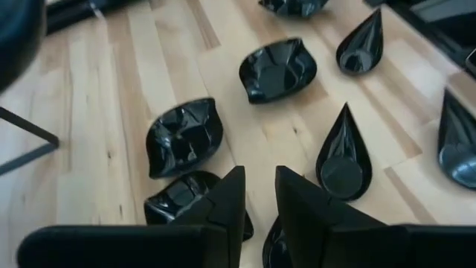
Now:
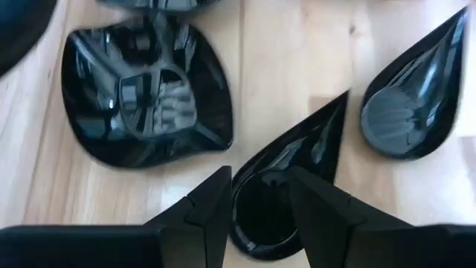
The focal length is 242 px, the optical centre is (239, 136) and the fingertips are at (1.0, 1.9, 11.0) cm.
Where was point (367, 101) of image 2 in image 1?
[320, 169]
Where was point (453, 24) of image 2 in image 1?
[344, 113]
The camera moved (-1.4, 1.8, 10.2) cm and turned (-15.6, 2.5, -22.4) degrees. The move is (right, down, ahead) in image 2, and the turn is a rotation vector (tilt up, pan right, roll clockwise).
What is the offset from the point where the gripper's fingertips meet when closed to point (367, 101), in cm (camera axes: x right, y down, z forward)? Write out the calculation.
In image 1: (320, 169)
Lens distortion: small
With the camera's turn undone = (320, 169) rotated by (15.6, -2.5, 22.4) degrees = (302, 130)
Disparity in x = 302 - 367 = -65 px
Pixels from centre = 302 - 239 = 63 px
Depth = (focal length * move right - pixels from centre * move ahead) / disparity = (242 * (-1.4) - 63 * 10.2) / (-65) = (-338.8 - 642.6) / (-65) = -981.4 / (-65) = 15.1 cm
Right of the camera = (x - centre x) * depth / focal length = (367 - 239) * 15.1 / 242 = 8.0 cm
Down from the camera = (y - centre y) * depth / focal length = (101 - 136) * 15.1 / 242 = -2.2 cm
From the fingertips = (right, down, depth) - fingertips = (8.0, -2.2, 15.1) - (1.0, 1.9, 11.0) = (7.0, -4.1, 4.1) cm
Would closing now pinch that exact spot? no
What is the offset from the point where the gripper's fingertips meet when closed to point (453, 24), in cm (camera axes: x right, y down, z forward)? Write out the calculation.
In image 1: (344, 113)
Lens distortion: small
With the camera's turn undone = (344, 113) rotated by (15.6, -2.5, 22.4) degrees = (350, 88)
Disparity in x = 350 - 453 = -103 px
Pixels from centre = 350 - 239 = 111 px
Depth = (focal length * move right - pixels from centre * move ahead) / disparity = (242 * (-1.4) - 111 * 10.2) / (-103) = (-338.8 - 1132.2) / (-103) = -1471 / (-103) = 14.3 cm
Right of the camera ≈ 12.8 cm
Down from the camera ≈ -6.7 cm
From the fingertips = (right, down, depth) - fingertips = (12.8, -6.7, 14.3) - (1.0, 1.9, 11.0) = (11.8, -8.6, 3.3) cm
Would closing now pinch that exact spot? no
